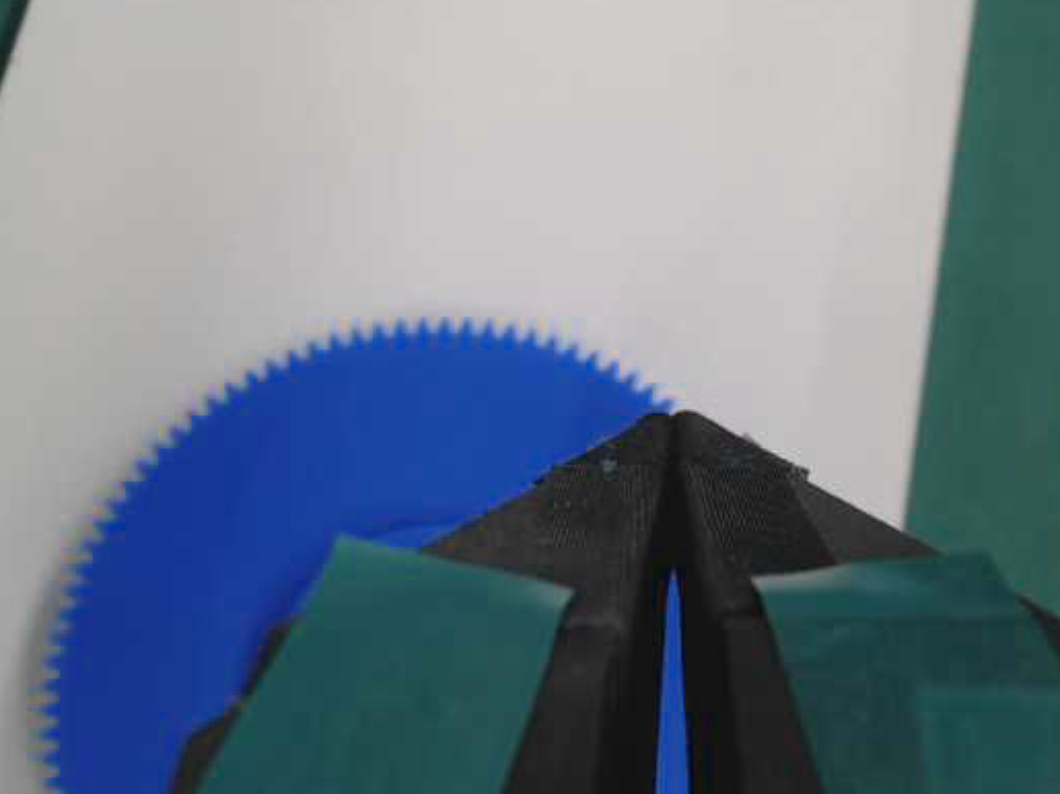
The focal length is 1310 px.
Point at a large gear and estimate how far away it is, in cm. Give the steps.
Position in the image: (379, 435)
Endpoints: (46, 737), (518, 336)
Apparent span = √((518 - 46)² + (737 - 336)²) = 619 px
True span ≈ 11.6 cm
Depth = focal length · true span / apparent span = 1310 · 11.6 / 619 = 24.5 cm
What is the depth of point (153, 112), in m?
0.28
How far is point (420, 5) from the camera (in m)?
0.29
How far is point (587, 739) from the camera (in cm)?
7.2
